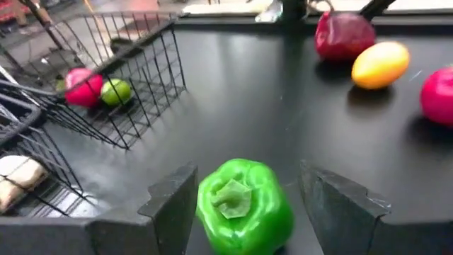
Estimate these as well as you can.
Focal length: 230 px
**What's the distance from my viewpoint to the pepper at pixel [244, 206]? [inches] Format: JSON**
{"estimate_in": 6.5}

**how far is the pepper at pixel [244, 206] off the gripper line vertically in the hand cam
[inches] Format: JSON Count up as positive.**
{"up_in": -2.1}

